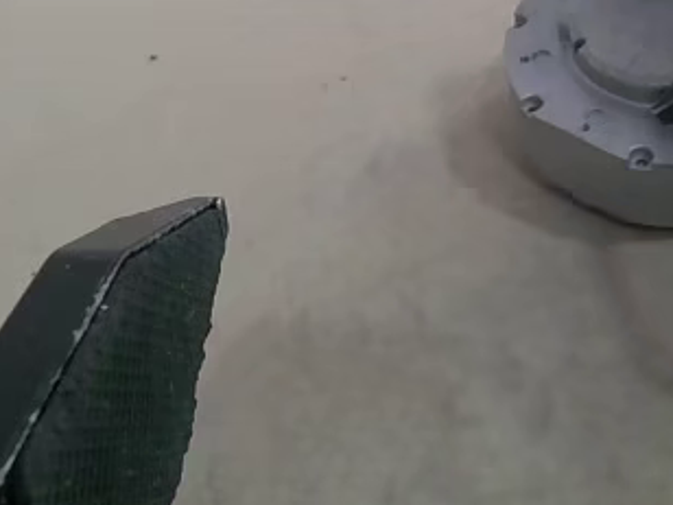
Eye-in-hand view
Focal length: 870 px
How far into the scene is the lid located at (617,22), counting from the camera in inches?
8.4
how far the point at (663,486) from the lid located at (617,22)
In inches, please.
4.6
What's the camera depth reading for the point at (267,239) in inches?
9.8
